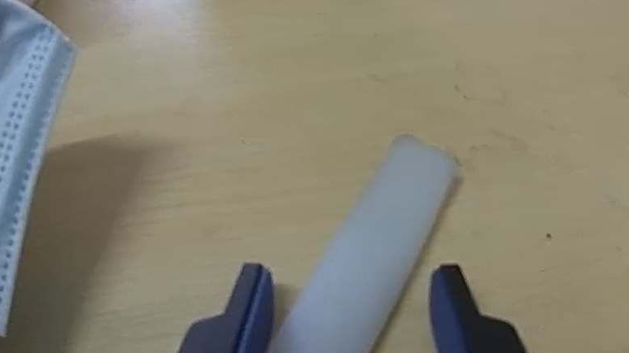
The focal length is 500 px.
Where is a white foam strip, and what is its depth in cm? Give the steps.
Position in the image: (324, 342)
Endpoints: (300, 295), (378, 337)
Apparent span = sqrt((378 - 300)^2 + (337 - 295)^2) = 89 px
True span ≈ 2.3 cm
Distance = focal length * true span / apparent span = 500 * 2.3 / 89 = 12.9 cm
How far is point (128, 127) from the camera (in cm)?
17.3
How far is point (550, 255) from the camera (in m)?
0.137
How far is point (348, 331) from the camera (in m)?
0.121
